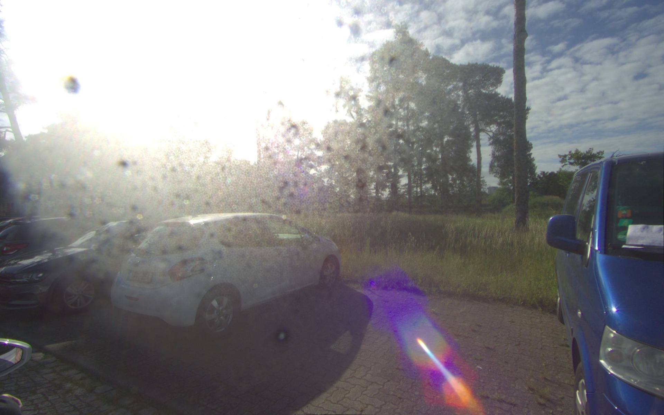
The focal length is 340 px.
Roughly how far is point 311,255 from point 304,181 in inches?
2070

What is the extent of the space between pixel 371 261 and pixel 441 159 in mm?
50361

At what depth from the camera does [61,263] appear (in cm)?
518

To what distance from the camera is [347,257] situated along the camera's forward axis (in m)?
7.89

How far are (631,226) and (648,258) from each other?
24 cm

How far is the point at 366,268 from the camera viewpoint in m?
7.13

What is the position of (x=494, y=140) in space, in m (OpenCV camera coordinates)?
(20.79, -9.07, 43.46)

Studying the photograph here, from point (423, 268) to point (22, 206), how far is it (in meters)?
98.5

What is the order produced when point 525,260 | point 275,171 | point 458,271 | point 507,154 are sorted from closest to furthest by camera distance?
point 458,271 → point 525,260 → point 507,154 → point 275,171

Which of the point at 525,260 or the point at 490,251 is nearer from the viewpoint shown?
the point at 525,260

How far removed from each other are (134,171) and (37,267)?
19.0 meters

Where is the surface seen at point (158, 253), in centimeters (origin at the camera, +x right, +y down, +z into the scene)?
(-206, 45, 402)

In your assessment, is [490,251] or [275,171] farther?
[275,171]

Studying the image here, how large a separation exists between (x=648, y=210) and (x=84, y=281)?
23.5 feet

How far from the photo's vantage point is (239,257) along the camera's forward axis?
176 inches

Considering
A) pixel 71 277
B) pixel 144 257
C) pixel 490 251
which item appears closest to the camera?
pixel 144 257

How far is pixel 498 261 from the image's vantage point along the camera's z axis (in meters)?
7.22

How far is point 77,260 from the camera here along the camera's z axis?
5.36 meters

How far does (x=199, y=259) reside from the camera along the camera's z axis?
4017 millimetres

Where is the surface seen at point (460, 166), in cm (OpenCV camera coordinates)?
(1931, -691, 5118)

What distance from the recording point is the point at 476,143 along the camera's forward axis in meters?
42.7

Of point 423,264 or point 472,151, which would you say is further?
point 472,151

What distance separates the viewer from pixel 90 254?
5.54 m
